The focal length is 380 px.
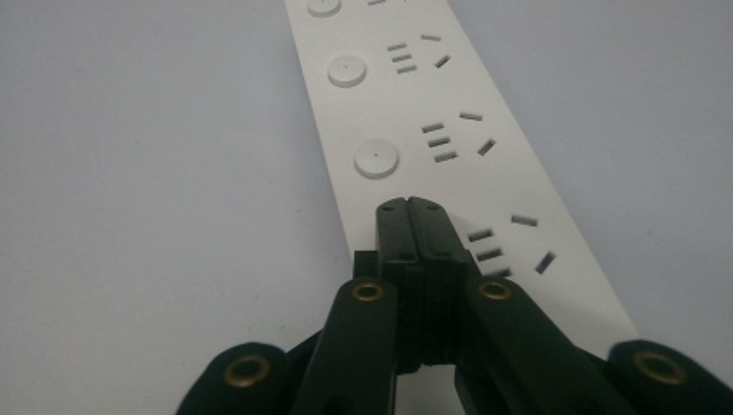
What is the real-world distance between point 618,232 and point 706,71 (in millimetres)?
106

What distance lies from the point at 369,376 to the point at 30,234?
0.179 metres

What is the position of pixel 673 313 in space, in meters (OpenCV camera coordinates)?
(0.107, 0.037, 0.130)

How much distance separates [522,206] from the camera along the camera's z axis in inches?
4.70

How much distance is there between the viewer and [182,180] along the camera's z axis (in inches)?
6.59

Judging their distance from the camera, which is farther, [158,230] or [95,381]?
[158,230]

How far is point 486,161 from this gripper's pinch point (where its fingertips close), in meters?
0.042

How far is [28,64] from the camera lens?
8.25 inches

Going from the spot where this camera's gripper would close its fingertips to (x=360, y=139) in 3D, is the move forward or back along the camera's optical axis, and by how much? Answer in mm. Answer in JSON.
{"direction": "forward", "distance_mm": 22}

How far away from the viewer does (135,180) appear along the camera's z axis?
0.169 meters

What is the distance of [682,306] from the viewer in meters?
0.131

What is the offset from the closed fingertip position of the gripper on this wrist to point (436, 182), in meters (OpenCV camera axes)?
(0.015, -0.015, 0.013)

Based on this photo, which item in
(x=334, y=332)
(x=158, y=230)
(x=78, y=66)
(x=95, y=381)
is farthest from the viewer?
(x=78, y=66)

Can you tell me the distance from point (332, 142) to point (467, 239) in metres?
0.058

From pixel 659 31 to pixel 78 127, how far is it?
0.987ft

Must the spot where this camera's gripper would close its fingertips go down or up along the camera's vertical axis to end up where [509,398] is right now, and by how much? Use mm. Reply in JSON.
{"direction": "down", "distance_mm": 21}

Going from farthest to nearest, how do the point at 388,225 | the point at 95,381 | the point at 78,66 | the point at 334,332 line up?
the point at 78,66 > the point at 95,381 > the point at 388,225 > the point at 334,332

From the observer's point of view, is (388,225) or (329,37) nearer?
(388,225)

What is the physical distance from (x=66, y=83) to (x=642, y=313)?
0.942ft

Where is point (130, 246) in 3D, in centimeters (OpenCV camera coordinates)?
(-9.7, 1.6, 15.3)

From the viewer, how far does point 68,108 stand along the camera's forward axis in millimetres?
192

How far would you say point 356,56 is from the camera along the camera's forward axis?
15.0 centimetres

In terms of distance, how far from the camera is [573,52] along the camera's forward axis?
0.627ft

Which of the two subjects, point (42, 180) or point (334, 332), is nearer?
point (334, 332)

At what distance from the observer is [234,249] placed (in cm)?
15.0

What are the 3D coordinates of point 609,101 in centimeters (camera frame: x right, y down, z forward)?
(11.4, -5.0, 17.5)

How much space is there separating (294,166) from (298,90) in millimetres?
46
